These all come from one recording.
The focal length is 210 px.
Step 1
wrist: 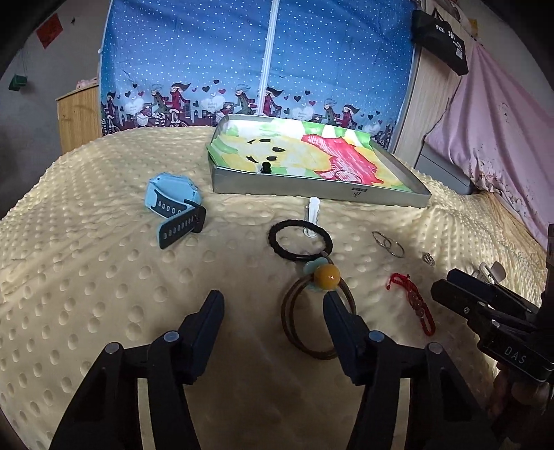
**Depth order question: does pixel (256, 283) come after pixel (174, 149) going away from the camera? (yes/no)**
No

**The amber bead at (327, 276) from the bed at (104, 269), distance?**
Approximately 6.4 inches

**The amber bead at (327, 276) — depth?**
Approximately 5.4 inches

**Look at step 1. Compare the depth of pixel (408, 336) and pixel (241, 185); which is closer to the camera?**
Pixel (408, 336)

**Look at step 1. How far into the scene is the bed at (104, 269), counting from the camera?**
Approximately 4.7 inches

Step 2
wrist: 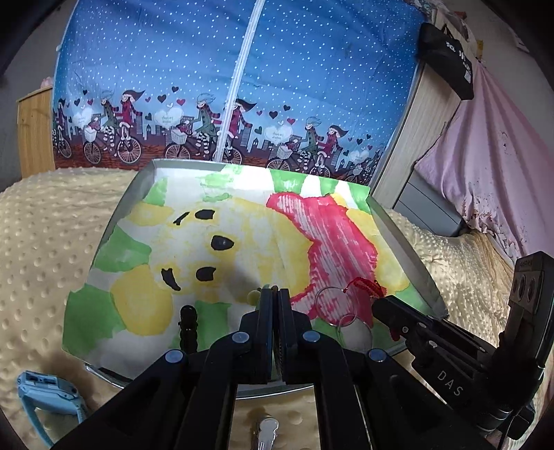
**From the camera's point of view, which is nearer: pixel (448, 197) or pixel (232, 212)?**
Pixel (232, 212)

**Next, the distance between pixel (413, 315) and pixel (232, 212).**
Approximately 8.3 inches

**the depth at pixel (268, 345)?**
Approximately 3.0 inches

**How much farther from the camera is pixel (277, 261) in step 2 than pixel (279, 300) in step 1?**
3.1 inches

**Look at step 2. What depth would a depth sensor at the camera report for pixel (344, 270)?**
Approximately 9.2 inches

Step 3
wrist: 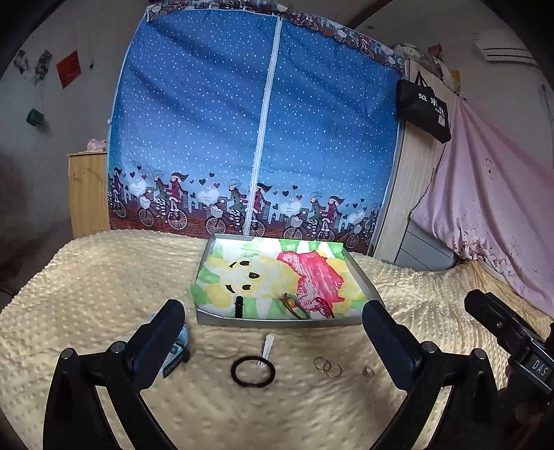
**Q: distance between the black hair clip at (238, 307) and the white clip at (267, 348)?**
Approximately 3.8 inches

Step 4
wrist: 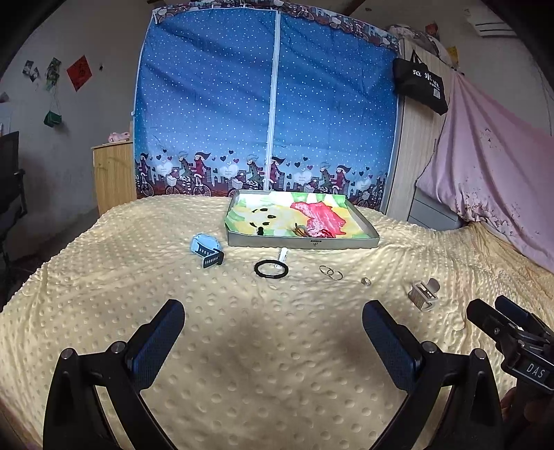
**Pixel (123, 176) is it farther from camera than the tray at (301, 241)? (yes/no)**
Yes

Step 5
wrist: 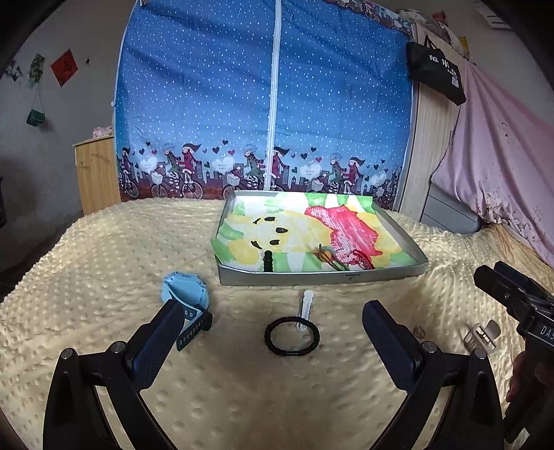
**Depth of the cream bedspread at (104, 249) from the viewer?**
Approximately 11.3 inches

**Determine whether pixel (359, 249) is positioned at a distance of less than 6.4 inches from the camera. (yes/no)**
No

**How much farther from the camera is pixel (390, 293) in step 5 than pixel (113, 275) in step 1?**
6.4 inches

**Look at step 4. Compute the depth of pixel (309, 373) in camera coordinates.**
Approximately 8.0 inches

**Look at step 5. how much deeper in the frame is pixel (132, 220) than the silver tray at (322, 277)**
Approximately 3.6 inches

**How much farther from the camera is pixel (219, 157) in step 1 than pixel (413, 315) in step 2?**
5.2 inches

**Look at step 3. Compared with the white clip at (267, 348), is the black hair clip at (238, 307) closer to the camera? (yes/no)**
No

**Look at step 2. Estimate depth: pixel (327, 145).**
Approximately 29.0 inches

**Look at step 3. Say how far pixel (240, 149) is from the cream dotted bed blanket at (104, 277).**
Approximately 29.3 inches

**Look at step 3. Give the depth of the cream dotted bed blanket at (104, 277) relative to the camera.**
Approximately 12.3 inches

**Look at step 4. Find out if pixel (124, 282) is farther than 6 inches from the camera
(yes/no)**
Yes

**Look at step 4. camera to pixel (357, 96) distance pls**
Approximately 34.9 inches

